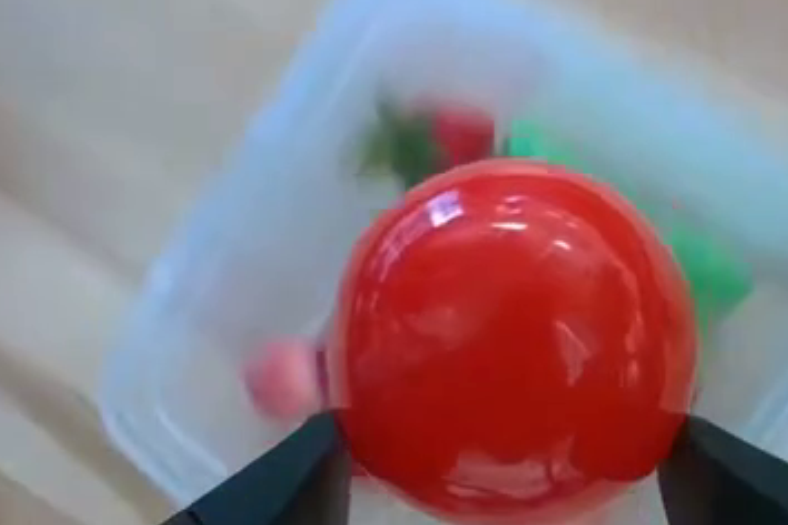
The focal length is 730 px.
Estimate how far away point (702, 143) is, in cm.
24.9
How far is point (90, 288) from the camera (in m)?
0.289
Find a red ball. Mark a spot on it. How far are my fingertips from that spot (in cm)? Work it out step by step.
Where the fingertips would meet: at (525, 443), depth ≈ 10.9 cm
Red ball: at (510, 354), depth ≈ 9.1 cm
Forward = object depth - fingertip depth = 9.1 - 10.9 = -1.8 cm
Right of the fingertips ≈ -0.4 cm
Down from the fingertips ≈ -1.4 cm
Total distance = sqrt(forward^2 + right^2 + down^2) = sqrt((-1.8)^2 + (-0.4)^2 + (-1.4)^2) = 2.3 cm
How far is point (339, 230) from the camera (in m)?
0.272
